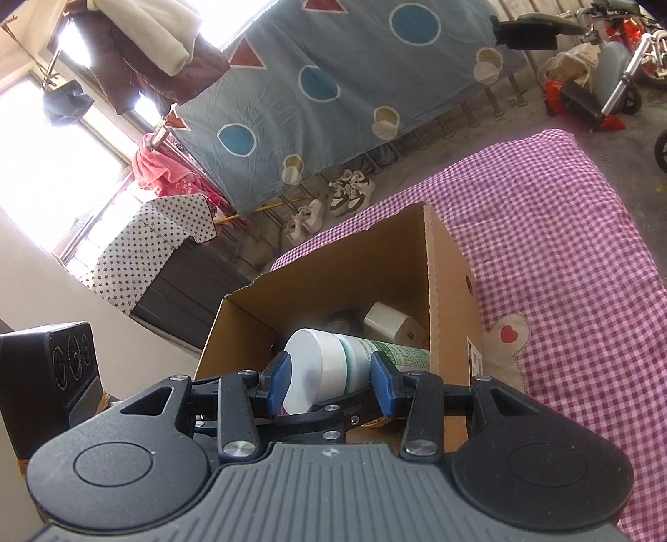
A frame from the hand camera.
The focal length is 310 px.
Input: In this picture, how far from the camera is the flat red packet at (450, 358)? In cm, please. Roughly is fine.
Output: This photo doesn't show any flat red packet.
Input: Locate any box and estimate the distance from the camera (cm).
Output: (442, 292), 19 centimetres
